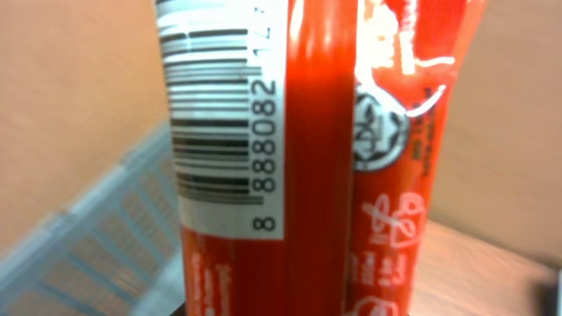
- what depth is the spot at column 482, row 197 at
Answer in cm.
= 55.3
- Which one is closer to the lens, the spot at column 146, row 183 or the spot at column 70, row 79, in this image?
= spot at column 70, row 79
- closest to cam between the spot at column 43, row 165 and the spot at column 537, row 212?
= spot at column 43, row 165
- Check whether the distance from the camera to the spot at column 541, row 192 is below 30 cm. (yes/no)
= No.
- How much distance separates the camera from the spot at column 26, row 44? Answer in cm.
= 29.5
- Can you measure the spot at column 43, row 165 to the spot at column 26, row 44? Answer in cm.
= 14.5
